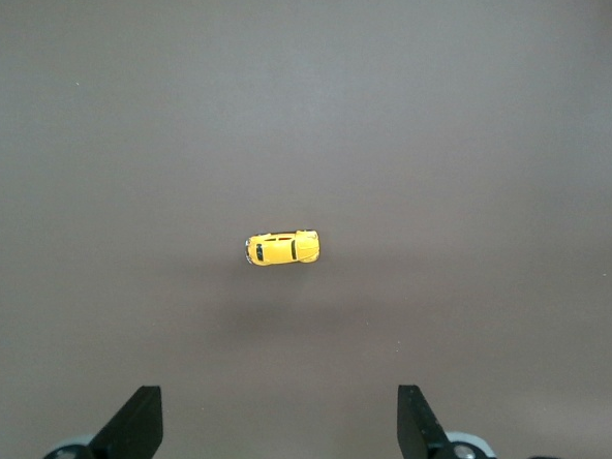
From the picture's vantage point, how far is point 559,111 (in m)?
0.586

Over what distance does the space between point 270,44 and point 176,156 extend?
20.9 cm

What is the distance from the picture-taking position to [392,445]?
673 millimetres

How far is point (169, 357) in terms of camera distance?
0.644m

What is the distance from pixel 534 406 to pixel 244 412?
490 millimetres

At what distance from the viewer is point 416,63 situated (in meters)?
0.574

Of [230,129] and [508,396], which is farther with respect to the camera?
[508,396]

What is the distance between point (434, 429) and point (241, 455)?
666 millimetres

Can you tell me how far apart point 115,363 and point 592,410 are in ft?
2.637

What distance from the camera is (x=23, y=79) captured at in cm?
57.3

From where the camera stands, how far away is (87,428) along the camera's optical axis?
663mm

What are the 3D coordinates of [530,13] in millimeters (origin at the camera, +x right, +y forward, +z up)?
(315, 564, 302)

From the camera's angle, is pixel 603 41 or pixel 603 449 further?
pixel 603 449

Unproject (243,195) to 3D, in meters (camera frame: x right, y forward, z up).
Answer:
(-0.094, 0.603, 0.050)

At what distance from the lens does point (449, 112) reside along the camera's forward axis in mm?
585

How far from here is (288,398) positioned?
658 millimetres

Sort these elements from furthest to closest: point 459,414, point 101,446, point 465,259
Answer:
point 459,414 → point 465,259 → point 101,446

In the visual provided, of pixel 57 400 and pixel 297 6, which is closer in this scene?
pixel 297 6

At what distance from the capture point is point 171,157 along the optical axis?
0.593 meters

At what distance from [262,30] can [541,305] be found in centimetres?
59.8

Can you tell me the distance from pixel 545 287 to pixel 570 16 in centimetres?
39.8

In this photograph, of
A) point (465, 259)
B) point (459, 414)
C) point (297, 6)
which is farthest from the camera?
point (459, 414)

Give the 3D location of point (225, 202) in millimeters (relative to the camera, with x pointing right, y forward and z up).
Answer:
(-120, 604, 41)
